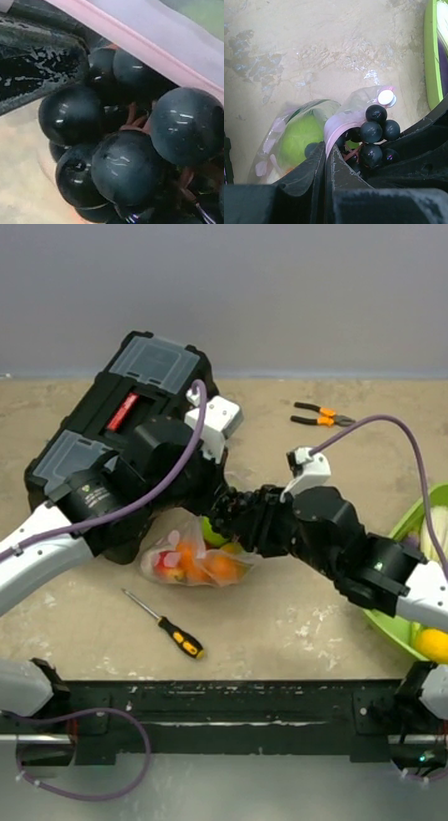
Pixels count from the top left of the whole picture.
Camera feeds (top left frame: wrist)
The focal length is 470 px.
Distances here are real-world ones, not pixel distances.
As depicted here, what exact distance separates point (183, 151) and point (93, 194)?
0.033 metres

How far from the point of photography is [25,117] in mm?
584

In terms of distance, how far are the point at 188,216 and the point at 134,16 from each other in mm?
51

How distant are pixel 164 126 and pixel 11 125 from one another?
51.0 cm

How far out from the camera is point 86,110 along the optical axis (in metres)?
0.130

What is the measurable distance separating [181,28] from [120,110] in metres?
0.033

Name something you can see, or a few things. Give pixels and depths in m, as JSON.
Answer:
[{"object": "pink zipper", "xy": [153, 29], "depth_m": 0.110}]

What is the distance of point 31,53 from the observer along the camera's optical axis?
0.116 metres

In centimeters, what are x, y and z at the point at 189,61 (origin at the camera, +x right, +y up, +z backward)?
(1.9, 1.2, -11.1)

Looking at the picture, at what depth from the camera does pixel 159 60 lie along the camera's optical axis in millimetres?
110

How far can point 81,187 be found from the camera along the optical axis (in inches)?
4.93

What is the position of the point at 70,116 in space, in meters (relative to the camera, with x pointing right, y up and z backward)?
(-0.011, -0.001, -0.130)

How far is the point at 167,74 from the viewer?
0.112 metres

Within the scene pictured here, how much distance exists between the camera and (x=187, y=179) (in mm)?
118

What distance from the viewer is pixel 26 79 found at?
12.1cm
